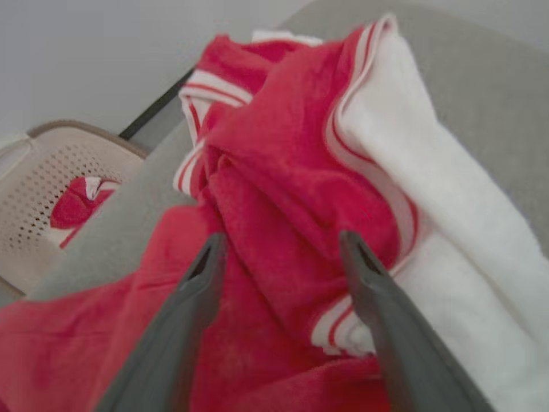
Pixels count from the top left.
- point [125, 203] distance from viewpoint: 0.182 metres.
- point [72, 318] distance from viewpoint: 0.145 metres.
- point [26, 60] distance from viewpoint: 0.384 metres.
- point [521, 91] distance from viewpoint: 0.200 metres.
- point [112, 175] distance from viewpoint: 0.555 metres.
